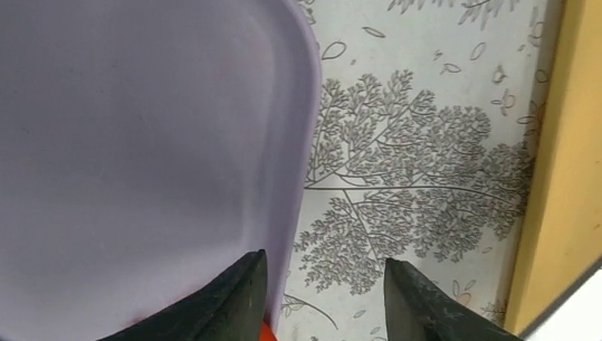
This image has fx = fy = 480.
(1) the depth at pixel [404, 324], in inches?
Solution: The camera sees pixel [404, 324] at a depth of 3.9 in.
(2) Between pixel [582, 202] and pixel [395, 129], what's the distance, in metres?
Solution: The direct distance between pixel [582, 202] and pixel [395, 129] works out to 0.129 m.
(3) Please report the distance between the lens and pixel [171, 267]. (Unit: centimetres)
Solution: Along the camera's viewing axis, pixel [171, 267] is 15.7 cm out.
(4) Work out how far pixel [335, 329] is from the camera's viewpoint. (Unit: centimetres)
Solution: The z-distance from the camera to pixel [335, 329] is 19.9 cm.
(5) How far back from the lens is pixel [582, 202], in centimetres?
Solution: From the lens, pixel [582, 202] is about 23.5 cm away.
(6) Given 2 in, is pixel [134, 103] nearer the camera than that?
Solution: No.
